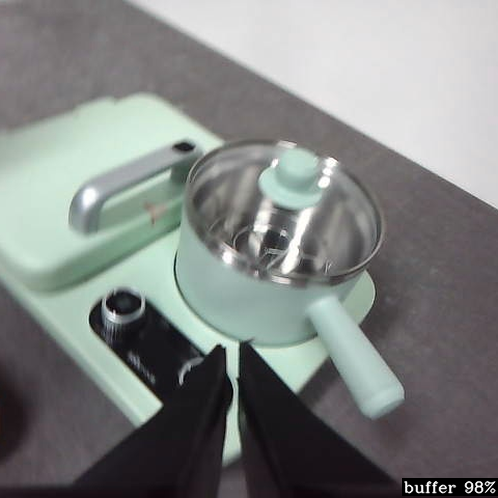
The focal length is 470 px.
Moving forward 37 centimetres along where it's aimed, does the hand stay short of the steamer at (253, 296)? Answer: No.
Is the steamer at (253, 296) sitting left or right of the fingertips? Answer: Right.
